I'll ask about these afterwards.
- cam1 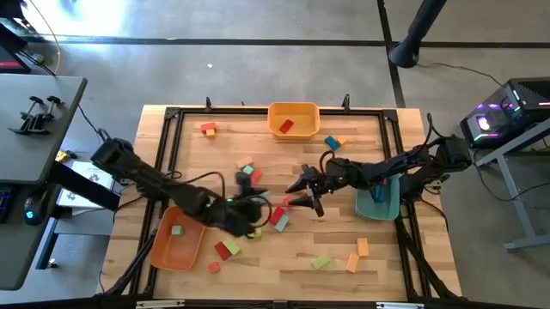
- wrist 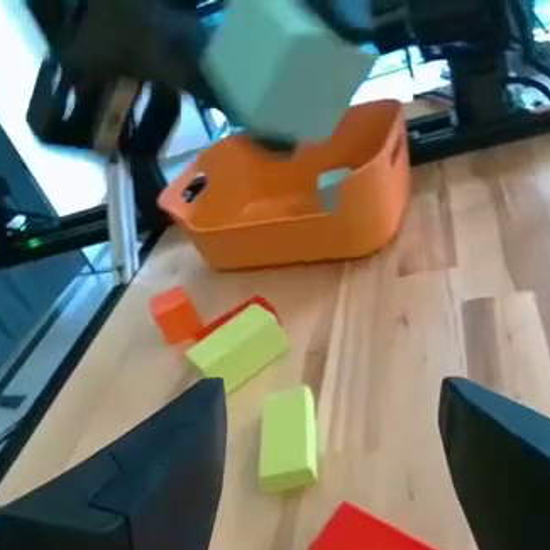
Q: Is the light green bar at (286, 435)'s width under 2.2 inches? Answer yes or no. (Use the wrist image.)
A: yes
